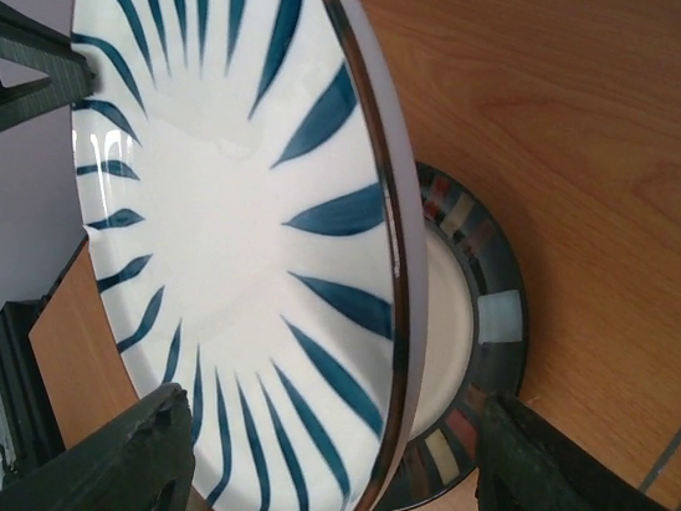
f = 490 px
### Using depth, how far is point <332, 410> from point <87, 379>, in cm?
46.8cm

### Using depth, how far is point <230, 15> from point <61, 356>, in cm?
53.3cm

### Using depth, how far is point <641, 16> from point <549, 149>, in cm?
9.0cm

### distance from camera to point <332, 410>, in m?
0.123m

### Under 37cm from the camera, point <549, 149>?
yes

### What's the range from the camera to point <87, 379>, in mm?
501mm

